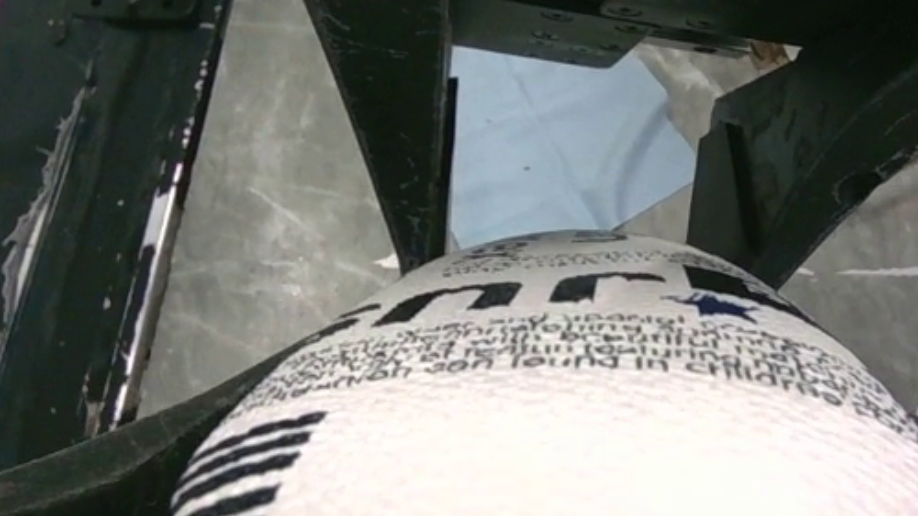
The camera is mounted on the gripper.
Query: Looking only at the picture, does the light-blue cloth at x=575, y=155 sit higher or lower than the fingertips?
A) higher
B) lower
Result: A
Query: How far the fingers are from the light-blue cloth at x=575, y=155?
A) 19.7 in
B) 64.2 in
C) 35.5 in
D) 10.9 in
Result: D
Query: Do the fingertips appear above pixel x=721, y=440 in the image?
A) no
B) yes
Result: B
